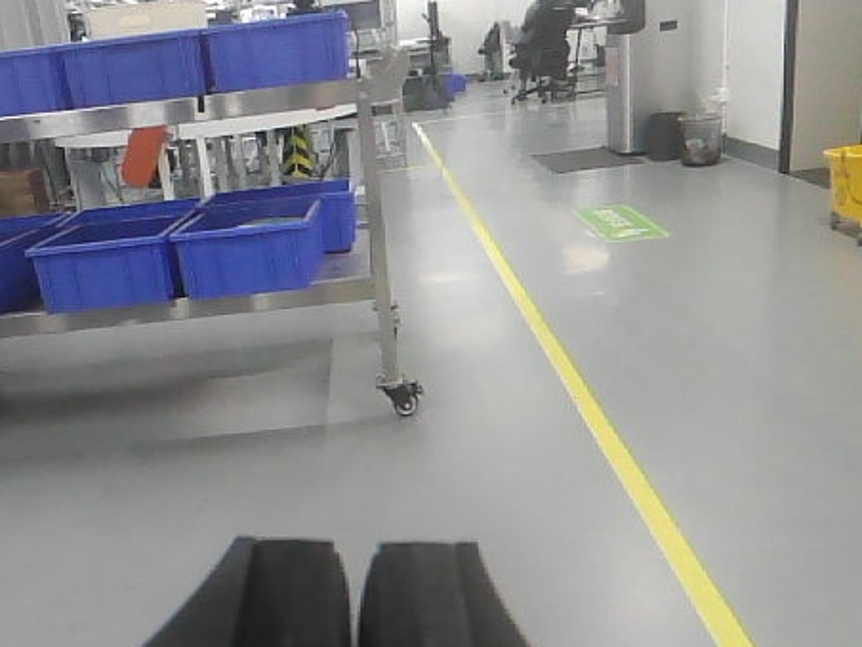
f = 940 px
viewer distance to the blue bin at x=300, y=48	2.22 m
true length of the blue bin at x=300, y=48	0.33 m
